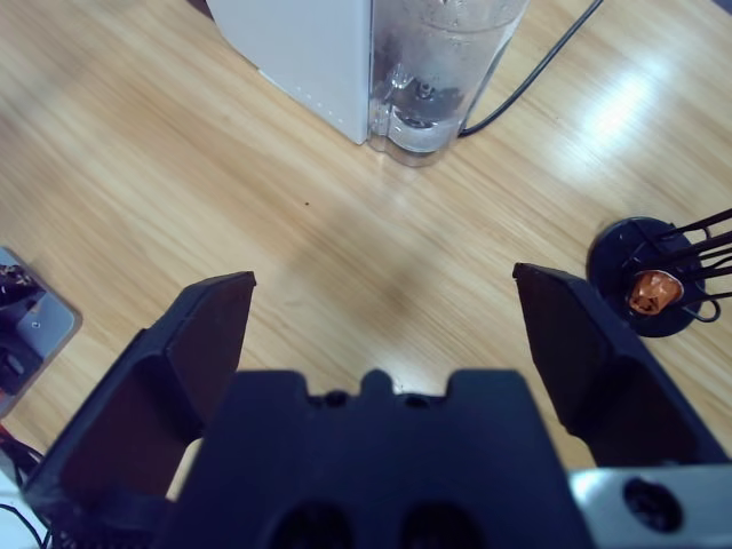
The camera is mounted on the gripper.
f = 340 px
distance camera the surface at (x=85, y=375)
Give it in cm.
27 centimeters.
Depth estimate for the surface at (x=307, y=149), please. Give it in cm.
32 centimeters.
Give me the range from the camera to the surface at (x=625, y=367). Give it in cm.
7 centimeters.
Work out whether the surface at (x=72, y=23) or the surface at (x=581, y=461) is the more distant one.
The surface at (x=72, y=23).
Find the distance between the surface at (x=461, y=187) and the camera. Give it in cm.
32 centimeters.
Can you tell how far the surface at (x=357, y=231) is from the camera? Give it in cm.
31 centimeters.
